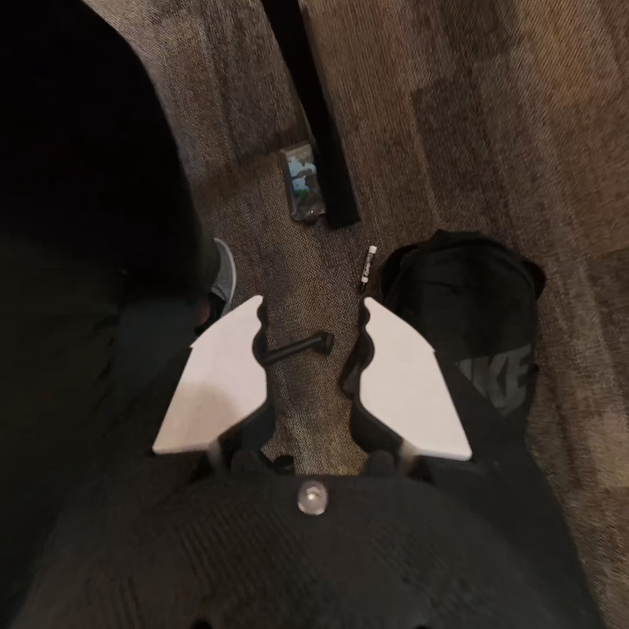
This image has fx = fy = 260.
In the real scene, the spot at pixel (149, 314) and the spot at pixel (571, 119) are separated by 89 cm, point to point.
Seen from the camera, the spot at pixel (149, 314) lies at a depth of 26 cm.
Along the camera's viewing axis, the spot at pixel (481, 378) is 50 cm out.
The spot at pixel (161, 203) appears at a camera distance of 27 cm.
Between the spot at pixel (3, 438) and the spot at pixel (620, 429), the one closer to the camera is the spot at pixel (3, 438).
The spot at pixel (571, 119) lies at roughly 57 cm from the camera.
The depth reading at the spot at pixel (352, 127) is 69 cm.
